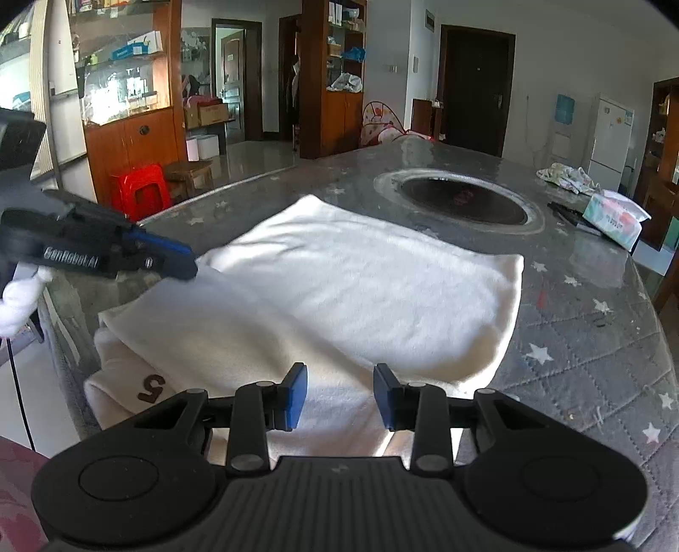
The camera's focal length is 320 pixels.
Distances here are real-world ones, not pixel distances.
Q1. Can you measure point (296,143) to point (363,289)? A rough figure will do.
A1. around 389 cm

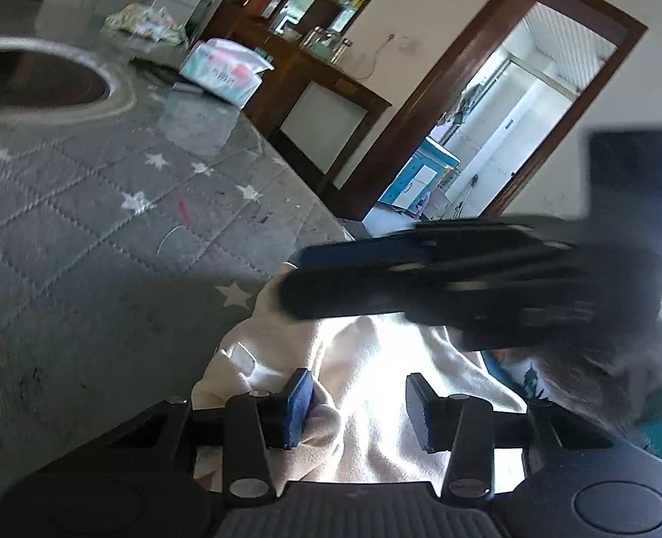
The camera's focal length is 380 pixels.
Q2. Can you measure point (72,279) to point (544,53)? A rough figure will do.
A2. around 419 cm

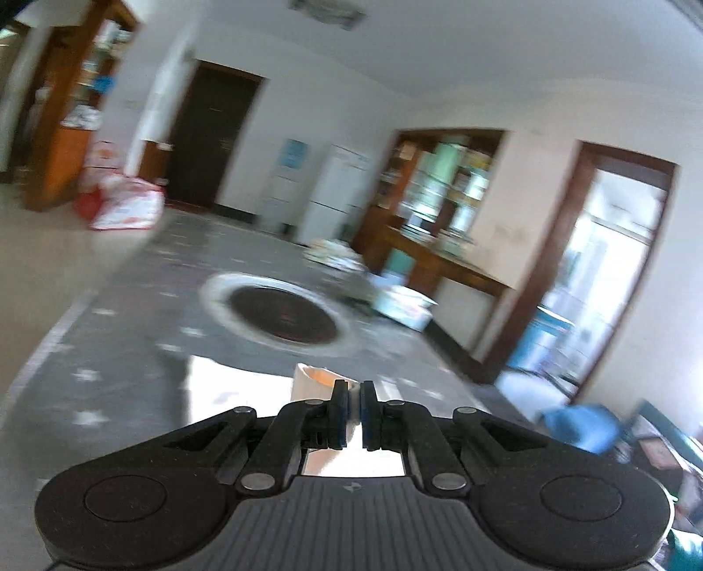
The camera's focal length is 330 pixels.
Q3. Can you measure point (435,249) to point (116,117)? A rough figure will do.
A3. around 346 cm

